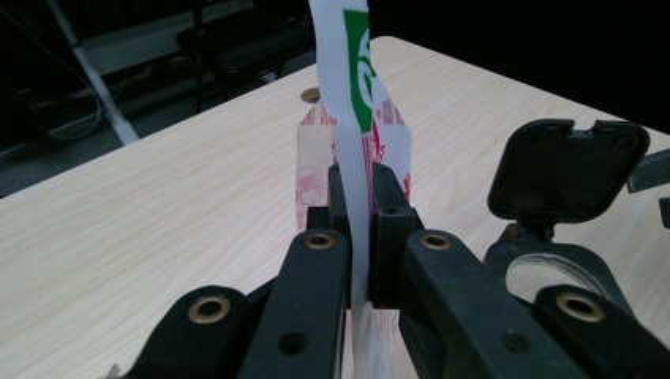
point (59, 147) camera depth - 1.52 m
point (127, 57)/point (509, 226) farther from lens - Point (127, 57)
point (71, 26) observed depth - 1.21 m
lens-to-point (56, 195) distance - 0.39 m
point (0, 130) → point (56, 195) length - 1.40 m
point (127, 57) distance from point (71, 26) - 0.21 m
